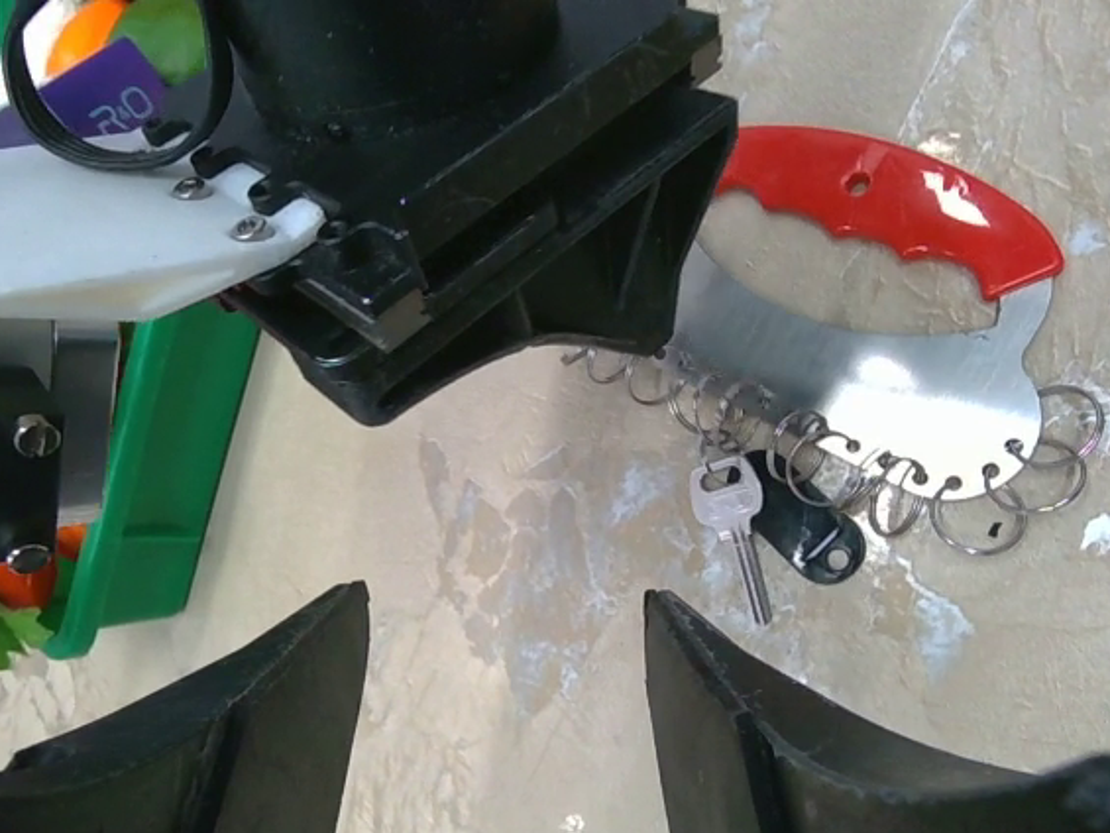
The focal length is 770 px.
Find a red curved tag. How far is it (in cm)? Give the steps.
Position in the image: (869, 187)
Edge pixels: (882, 245), (919, 154)
Size in the image = sqrt((919 - 882)^2 + (245 - 154)^2) = 98 px
Real size ≈ 2.7 cm
Depth = focal length * real size / size in the image = 770 * 2.7 / 98 = 21.2 cm
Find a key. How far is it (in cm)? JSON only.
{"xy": [723, 490], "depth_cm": 24.7}
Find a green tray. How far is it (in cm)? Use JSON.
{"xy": [187, 368], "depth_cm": 34.3}
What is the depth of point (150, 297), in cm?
10.9
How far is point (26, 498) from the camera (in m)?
0.109
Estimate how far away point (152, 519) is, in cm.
35.4
